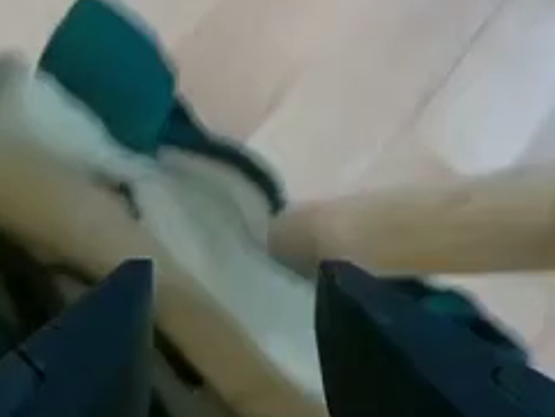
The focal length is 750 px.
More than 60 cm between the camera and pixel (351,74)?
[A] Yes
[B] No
B
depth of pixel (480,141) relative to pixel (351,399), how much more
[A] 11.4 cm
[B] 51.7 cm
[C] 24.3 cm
C
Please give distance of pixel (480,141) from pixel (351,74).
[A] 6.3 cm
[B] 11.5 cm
A
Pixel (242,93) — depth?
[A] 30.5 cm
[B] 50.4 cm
A
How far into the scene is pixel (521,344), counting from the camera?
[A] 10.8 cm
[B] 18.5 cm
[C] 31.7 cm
C
